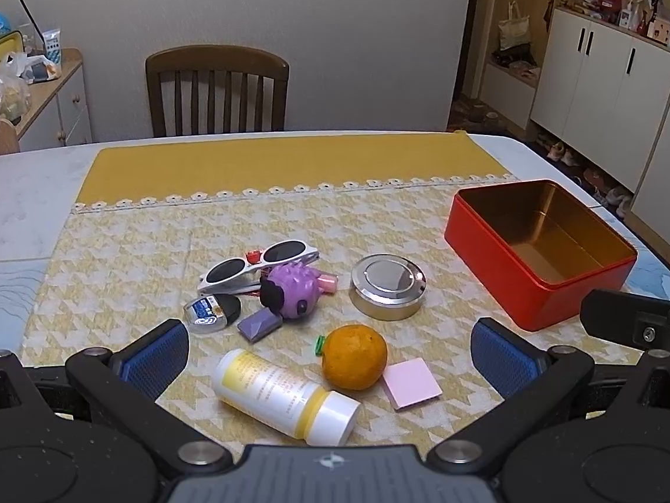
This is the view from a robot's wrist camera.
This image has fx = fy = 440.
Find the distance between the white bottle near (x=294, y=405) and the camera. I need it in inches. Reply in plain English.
The white bottle near (x=294, y=405) is at a depth of 11 in.
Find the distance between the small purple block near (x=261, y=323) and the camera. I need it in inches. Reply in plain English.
The small purple block near (x=261, y=323) is at a depth of 15 in.
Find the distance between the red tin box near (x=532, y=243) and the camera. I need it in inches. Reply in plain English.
The red tin box near (x=532, y=243) is at a depth of 22 in.
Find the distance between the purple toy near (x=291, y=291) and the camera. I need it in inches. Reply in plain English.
The purple toy near (x=291, y=291) is at a depth of 15 in.
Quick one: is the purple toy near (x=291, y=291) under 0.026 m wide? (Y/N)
N.
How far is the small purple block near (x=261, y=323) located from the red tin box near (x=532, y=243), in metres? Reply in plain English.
Straight-line distance, the small purple block near (x=261, y=323) to the red tin box near (x=532, y=243): 0.38 m.
